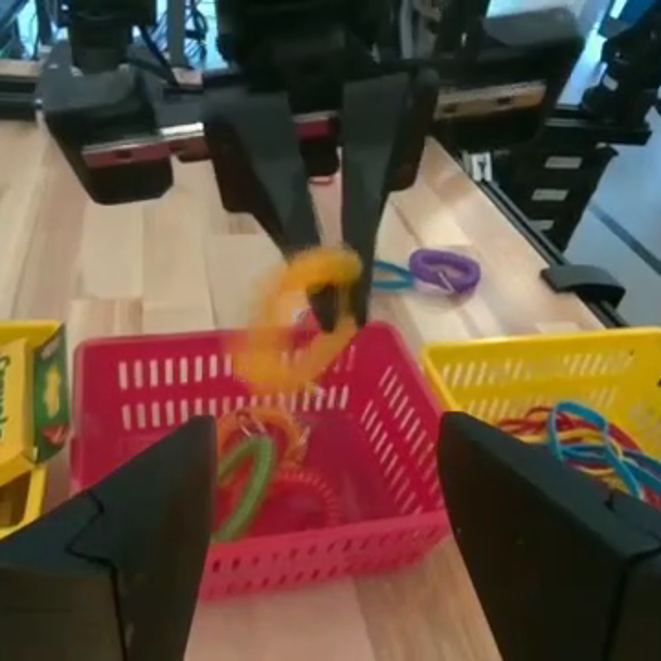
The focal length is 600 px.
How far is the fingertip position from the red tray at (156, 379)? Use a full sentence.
The straight-line distance between the gripper tips and the red tray at (156, 379) is 183 millimetres.
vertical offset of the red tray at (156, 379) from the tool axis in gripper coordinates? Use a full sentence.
The TCP, moving up or down in the end effector's frame to center on the red tray at (156, 379), needs to go 59 millimetres down.
